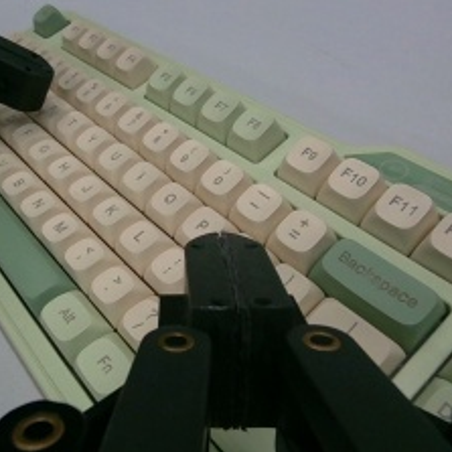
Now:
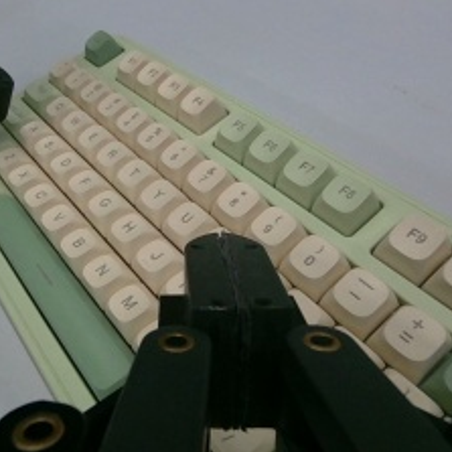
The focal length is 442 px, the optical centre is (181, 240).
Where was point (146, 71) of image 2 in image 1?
[87, 37]
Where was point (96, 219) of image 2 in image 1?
[35, 164]
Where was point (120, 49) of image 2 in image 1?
[66, 22]
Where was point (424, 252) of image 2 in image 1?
[314, 166]
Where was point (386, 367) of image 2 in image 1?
[280, 264]
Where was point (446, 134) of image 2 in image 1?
[361, 87]
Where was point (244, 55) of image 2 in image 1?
[186, 29]
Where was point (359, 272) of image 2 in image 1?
[259, 186]
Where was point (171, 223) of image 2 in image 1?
[101, 161]
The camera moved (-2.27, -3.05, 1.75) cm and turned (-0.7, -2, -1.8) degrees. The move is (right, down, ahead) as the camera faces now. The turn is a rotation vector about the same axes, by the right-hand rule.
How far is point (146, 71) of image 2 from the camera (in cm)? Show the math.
Match in image 1: (87, 37)
Lens distortion: small
With the camera's turn undone = (87, 37) rotated by (0.7, 2, 1.8) degrees = (109, 29)
Shift in y = 29 − 71 = -42 px
Pixels from centre = 29 − 240 = -211 px
Depth = (focal length × move down − pixels from centre × move ahead) / shift = (442 × (-3.05) − (-211) × 1.75) / (-42) = (-1348.1 − (-369.25)) / (-42) = -978.85 / (-42) = 23.3 cm
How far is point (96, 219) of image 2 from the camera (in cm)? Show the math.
Match in image 1: (35, 164)
Lens distortion: small
With the camera's turn undone = (35, 164) rotated by (0.7, 2, 1.8) degrees = (54, 155)
Shift in y = 155 − 219 = -64 px
Pixels from centre = 155 − 240 = -85 px
Depth = (focal length × move down − pixels from centre × move ahead) / shift = (442 × (-3.05) − (-85) × 1.75) / (-64) = (-1348.1 − (-148.75)) / (-64) = -1199.35 / (-64) = 18.7 cm
